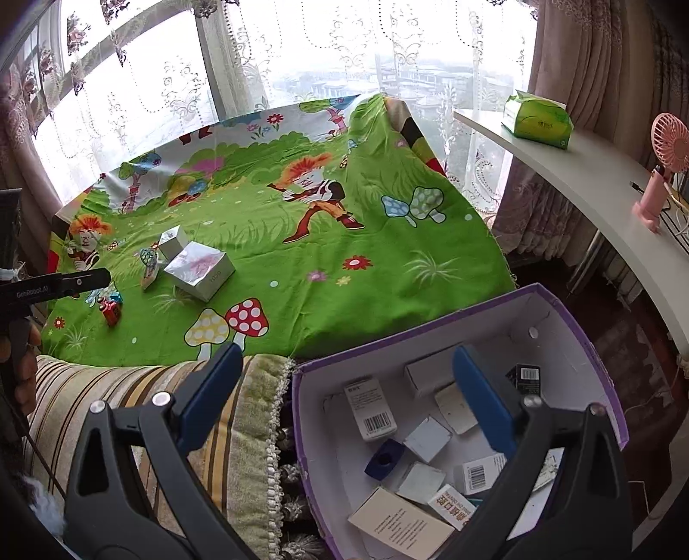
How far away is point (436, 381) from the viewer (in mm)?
274

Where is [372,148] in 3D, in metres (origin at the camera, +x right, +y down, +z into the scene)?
(0.042, -0.214, 0.441)

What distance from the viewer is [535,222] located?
2.784ft

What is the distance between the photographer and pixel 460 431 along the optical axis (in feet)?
0.80

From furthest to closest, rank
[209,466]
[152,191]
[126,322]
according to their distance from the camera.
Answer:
[152,191] > [126,322] > [209,466]

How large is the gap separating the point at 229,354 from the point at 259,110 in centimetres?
71.5

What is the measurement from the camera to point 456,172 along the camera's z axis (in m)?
0.78

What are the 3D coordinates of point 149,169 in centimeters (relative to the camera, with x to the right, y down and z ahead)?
(-55.7, -27.4, 54.7)

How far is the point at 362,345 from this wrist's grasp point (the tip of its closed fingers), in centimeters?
11.7

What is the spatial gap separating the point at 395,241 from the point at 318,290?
0.380ft

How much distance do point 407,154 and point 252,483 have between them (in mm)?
431

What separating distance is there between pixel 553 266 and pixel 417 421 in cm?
112.6

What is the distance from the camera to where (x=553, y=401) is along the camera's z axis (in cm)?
24.2

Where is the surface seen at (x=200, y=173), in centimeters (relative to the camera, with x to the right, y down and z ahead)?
(-37.6, -23.9, 56.8)

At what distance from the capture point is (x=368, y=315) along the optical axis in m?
0.27

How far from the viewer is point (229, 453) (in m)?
0.13

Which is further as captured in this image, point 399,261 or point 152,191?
point 152,191

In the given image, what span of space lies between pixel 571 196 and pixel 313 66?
65.8cm

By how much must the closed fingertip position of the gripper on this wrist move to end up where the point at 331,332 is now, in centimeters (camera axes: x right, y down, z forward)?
(-1.8, 2.8, 12.8)

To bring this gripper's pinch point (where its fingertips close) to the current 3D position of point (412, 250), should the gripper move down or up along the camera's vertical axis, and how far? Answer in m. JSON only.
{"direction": "up", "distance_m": 0.057}

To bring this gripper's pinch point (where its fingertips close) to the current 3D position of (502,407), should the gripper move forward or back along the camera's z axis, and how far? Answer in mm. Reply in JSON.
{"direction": "back", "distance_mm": 65}

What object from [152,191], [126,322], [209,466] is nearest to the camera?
[209,466]

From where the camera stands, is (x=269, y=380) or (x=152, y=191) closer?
(x=269, y=380)

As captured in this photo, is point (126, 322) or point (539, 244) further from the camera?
point (539, 244)

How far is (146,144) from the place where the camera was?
56.3 cm

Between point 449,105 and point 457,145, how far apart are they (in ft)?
0.46

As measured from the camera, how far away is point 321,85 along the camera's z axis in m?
0.59
